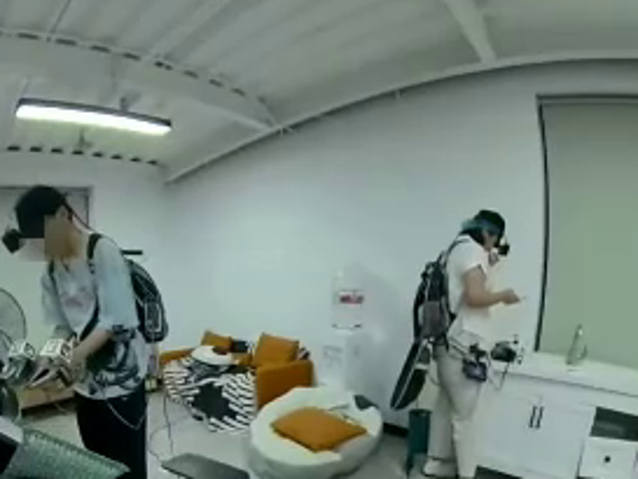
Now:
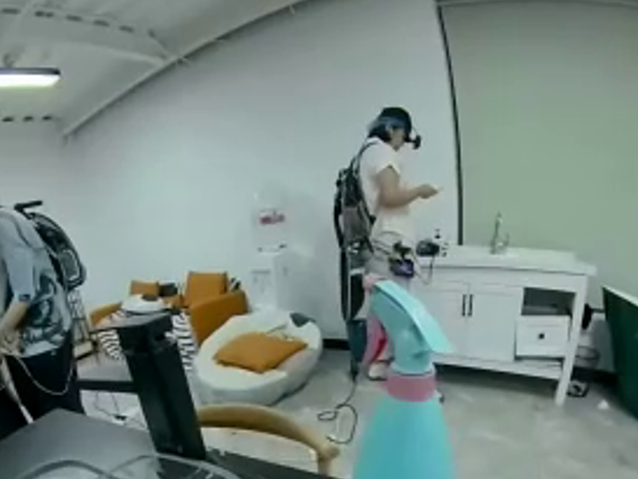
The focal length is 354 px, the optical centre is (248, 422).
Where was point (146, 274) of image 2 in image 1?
[220, 328]
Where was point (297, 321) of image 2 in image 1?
[360, 403]
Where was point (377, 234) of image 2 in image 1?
[455, 333]
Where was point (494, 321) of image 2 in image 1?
[561, 437]
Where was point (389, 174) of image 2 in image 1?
[476, 273]
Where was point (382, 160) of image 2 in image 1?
[471, 258]
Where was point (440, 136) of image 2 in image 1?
[529, 238]
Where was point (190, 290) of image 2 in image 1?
[260, 352]
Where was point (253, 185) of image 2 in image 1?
[339, 263]
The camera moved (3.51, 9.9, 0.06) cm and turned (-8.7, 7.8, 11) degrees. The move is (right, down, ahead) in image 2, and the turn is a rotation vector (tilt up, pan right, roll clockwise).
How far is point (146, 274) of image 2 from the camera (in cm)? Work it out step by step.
Same point in image 1: (220, 328)
Lens distortion: too large to triangulate
Estimated depth ≈ 362.6 cm
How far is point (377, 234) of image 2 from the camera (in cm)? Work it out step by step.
Same point in image 1: (455, 333)
Lens distortion: too large to triangulate
Estimated depth ≈ 167.6 cm
